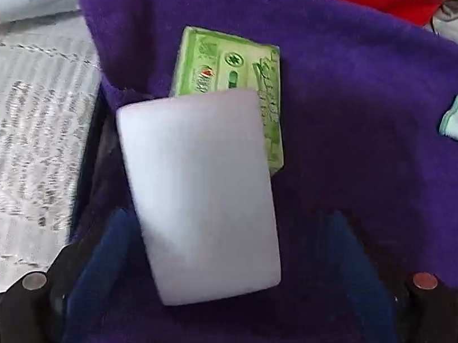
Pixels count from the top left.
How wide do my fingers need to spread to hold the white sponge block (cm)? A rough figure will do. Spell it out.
five centimetres
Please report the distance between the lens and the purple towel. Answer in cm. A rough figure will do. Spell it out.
twenty-three centimetres
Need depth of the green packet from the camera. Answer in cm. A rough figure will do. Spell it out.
seventeen centimetres
